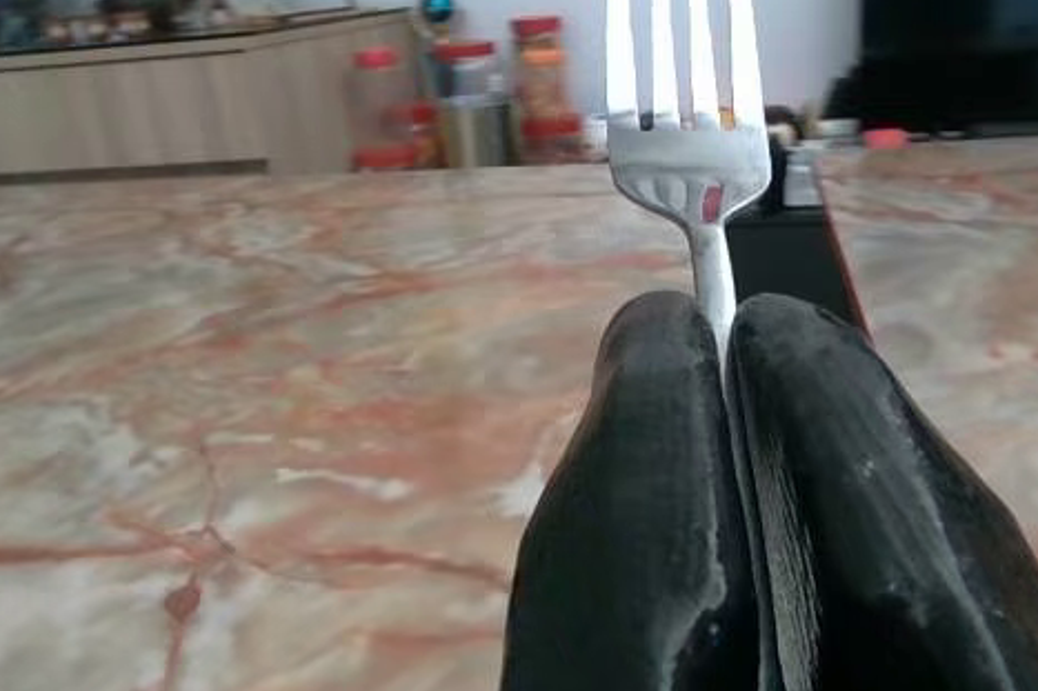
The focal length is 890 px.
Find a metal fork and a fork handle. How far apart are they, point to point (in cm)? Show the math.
Metal fork: pixel (694, 172), depth ≈ 12.5 cm
Fork handle: pixel (707, 238), depth ≈ 11.8 cm
Offset in the image plane ≈ 1.0 cm
Depth offset = 12.5 − 11.8 = 0.7 cm
Total distance = √(offset in the image plane² + depth offset²) = √(1.0² + 0.7²) = 1.2 cm
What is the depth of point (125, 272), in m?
0.768
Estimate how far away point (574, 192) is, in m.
0.913
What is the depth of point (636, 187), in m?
0.125
